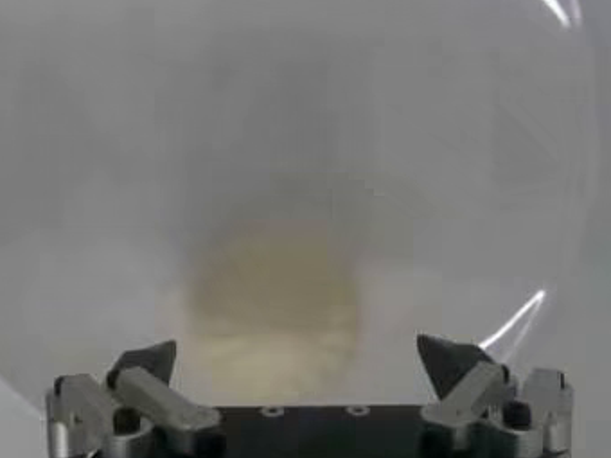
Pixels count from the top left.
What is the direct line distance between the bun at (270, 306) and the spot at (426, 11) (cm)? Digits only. 16.1
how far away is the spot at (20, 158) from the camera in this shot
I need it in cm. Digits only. 23.9
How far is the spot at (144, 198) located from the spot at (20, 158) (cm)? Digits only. 5.4
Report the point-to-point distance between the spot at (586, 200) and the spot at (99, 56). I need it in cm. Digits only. 25.5
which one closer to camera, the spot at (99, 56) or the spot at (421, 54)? spot at (99, 56)
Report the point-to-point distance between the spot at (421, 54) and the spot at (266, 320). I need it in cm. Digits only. 14.9
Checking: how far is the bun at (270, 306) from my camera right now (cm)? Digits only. 28.4
